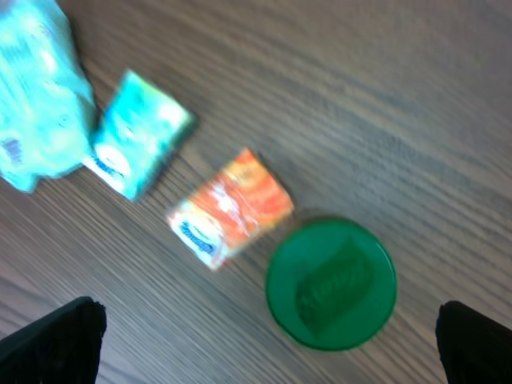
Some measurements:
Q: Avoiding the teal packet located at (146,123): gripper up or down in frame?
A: down
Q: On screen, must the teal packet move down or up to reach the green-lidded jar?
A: down
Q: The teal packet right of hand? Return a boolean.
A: False
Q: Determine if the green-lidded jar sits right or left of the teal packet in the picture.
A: right
